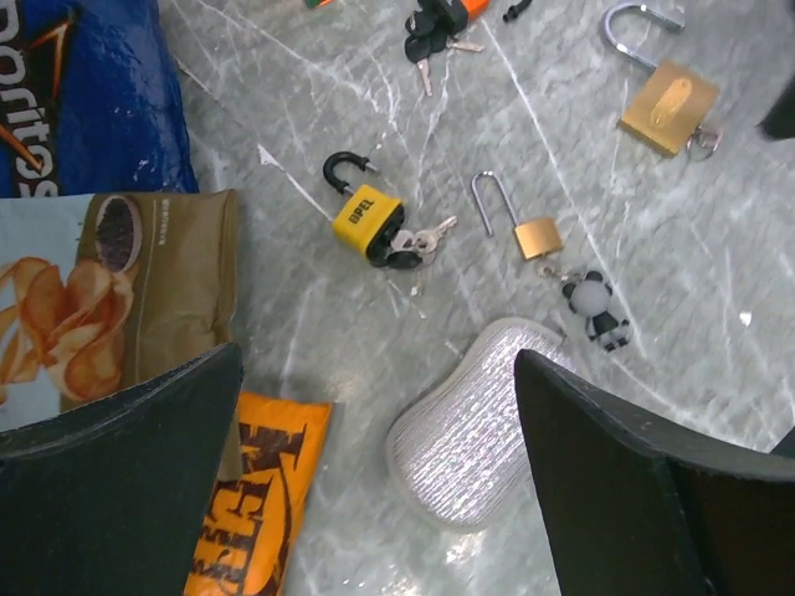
<question>Along the line the hand is pointing, how far ahead of the fingertips does the silver sponge lie? Tell me briefly.</question>
<answer>Approx. 4.7cm.</answer>
<question>Find the left/right offset of the silver sponge relative to the tips of the gripper. Tell me briefly.</question>
<answer>Estimate: 4.6cm to the right.</answer>
<question>How long is a straight line from the fingertips to the orange-and-black padlock at pixel <370, 217>? Tell me briefly.</question>
<answer>21.4cm away.</answer>
<question>Horizontal alignment with the yellow padlock at pixel <666, 114> requires moving which way, left or right? Tell me briefly.</question>
<answer>Right, no doubt.</answer>
<question>Determine if the blue bag at pixel <92, 123> is positioned left of the end effector. (yes/no)</question>
<answer>yes</answer>
<question>Is the chips bag at pixel <255, 512> positioned less than 30cm from the arm's fingertips? (yes/no)</question>
<answer>yes</answer>
<question>How far ahead of your fingertips is the blue bag at pixel <92, 123>, counting only the way the gripper faces? Tell me briefly.</question>
<answer>22.1cm along the approach axis.</answer>
<question>What forward advance puts the fingertips level with the yellow padlock at pixel <666, 114>? Tell me briefly.</question>
<answer>26.7cm along the approach axis.</answer>
